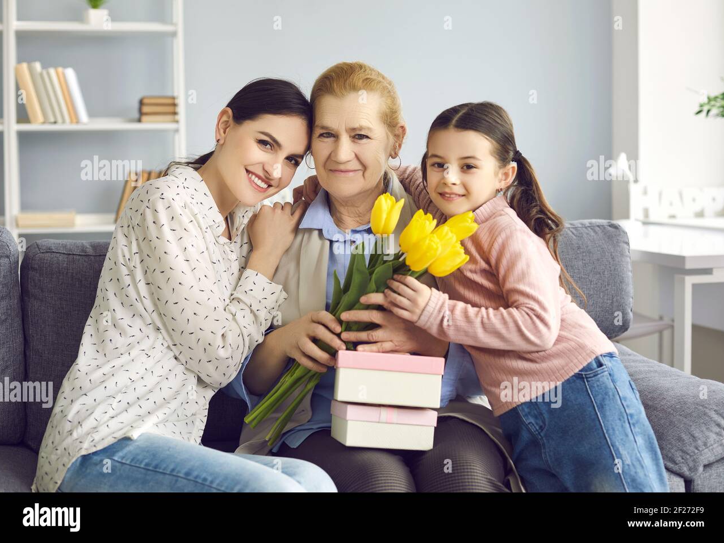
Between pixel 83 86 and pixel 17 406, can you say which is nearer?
pixel 17 406

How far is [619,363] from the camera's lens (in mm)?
1314

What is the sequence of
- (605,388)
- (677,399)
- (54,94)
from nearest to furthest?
(605,388) → (677,399) → (54,94)

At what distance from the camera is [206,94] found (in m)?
3.67

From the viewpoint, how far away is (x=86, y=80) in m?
3.62

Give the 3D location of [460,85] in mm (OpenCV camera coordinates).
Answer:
(522, -988, 3831)

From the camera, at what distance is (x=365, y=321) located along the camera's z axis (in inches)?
51.7

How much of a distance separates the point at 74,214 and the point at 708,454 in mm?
2958

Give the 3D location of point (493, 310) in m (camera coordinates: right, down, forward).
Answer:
(0.23, 0.07, 1.26)

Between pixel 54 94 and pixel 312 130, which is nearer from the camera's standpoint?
pixel 312 130

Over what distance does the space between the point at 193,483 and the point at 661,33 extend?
3.38 m

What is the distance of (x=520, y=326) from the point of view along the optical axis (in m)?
1.23

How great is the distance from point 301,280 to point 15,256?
0.61 metres

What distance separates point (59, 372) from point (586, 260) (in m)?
1.22

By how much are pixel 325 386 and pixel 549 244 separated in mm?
540

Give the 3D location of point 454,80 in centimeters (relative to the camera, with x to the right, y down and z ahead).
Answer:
(49, -101, 382)

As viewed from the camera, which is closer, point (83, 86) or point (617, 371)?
point (617, 371)

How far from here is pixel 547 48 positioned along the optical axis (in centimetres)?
385

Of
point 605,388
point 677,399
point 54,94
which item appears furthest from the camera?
point 54,94

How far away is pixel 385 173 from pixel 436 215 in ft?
0.60

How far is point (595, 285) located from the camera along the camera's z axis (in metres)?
1.74

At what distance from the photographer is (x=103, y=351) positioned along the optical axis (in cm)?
129

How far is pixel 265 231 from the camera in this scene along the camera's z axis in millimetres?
1507
